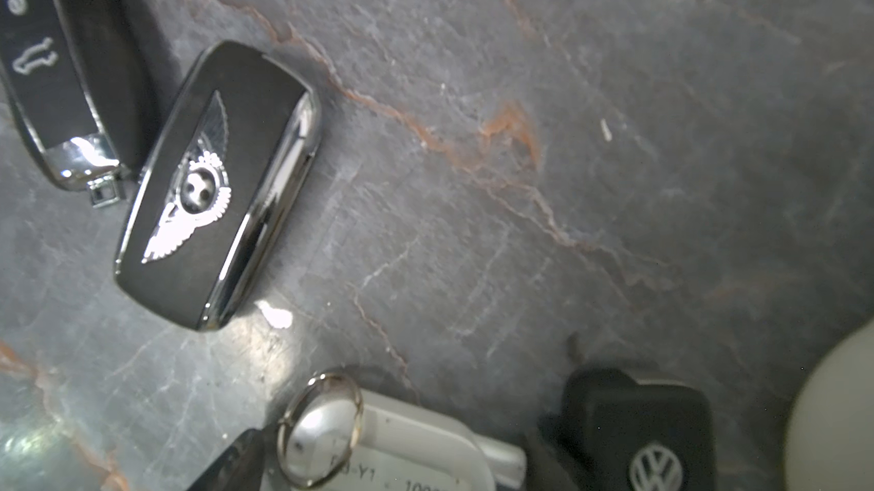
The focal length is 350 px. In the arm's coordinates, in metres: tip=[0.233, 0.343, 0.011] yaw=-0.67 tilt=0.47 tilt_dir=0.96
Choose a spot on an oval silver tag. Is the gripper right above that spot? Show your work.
Oval silver tag: pixel (408, 489)
Where the gripper would land: (396, 437)
Error right in the image ≈ 0.004 m
Error up in the image ≈ -0.005 m
Image right, in the arm's axes = (cos(yaw), sin(yaw)) = (cos(-0.67), sin(-0.67)) = (0.784, -0.621)
Image up, in the arm's axes = (-sin(yaw), cos(yaw)) = (0.621, 0.784)
Move = error right × image right + error up × image up = 0.004 × (0.784, -0.621) + (-0.005) × (0.621, 0.784) = (0.000, -0.006) m
Goal = tip + move = (0.233, 0.343) + (0.000, -0.006) = (0.233, 0.337) m
Distance to move = √(0.000² + (-0.006)²) = 0.006 m
Lined up (within 0.02 m)? 0.006 < 0.02, so yes
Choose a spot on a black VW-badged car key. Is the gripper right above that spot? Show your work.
Black VW-badged car key: pixel (648, 457)
Where the gripper would land: (396, 437)
Error right in the image ≈ 0.059 m
Error up in the image ≈ 0.005 m (as if seen from straight overhead; perspective puts the point's pixel below the landing spot)
Image right, in the arm's axes = (cos(yaw), sin(yaw)) = (cos(-0.67), sin(-0.67)) = (0.784, -0.621)
Image up, in the arm's axes = (-sin(yaw), cos(yaw)) = (0.621, 0.784)
Move = error right × image right + error up × image up = 0.059 × (0.784, -0.621) + 0.005 × (0.621, 0.784) = (0.049, -0.033) m
Goal = tip + move = (0.233, 0.343) + (0.049, -0.033) = (0.282, 0.310) m
Distance to move = √(0.049² + (-0.033)²) = 0.059 m
Lined up (within 0.02 m)? 0.059 ≥ 0.02, so no
